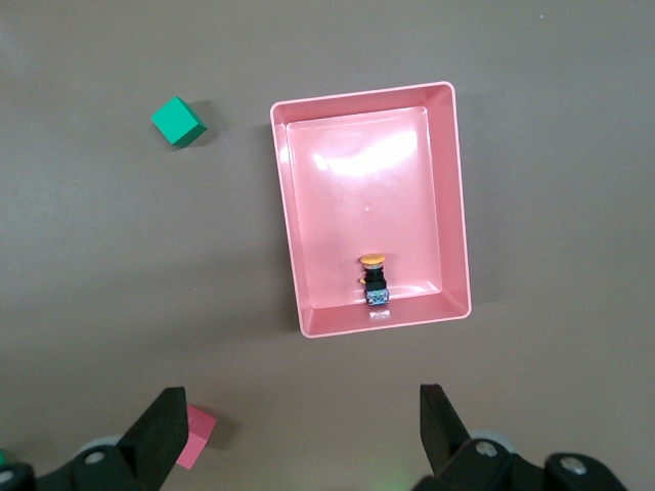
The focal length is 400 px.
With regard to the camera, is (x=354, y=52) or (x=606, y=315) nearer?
(x=354, y=52)

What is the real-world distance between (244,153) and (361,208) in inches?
7.98

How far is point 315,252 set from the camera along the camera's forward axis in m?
0.646

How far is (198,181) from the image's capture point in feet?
2.039

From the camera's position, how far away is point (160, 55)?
587 mm

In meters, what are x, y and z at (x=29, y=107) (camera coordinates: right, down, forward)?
(-0.459, -0.213, 0.598)

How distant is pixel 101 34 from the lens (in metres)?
0.581

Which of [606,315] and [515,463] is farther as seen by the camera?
[606,315]

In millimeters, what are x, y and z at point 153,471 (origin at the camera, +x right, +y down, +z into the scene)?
(-55, 69, 121)

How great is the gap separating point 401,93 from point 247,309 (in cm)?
41.1

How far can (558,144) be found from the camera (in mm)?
616

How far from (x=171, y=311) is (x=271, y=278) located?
0.586 ft

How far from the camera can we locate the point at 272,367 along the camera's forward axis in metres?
0.680

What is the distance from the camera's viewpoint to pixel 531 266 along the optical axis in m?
0.652

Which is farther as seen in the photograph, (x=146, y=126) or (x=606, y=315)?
(x=606, y=315)

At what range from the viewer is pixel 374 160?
24.39 inches

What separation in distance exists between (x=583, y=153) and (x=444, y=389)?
0.449 meters
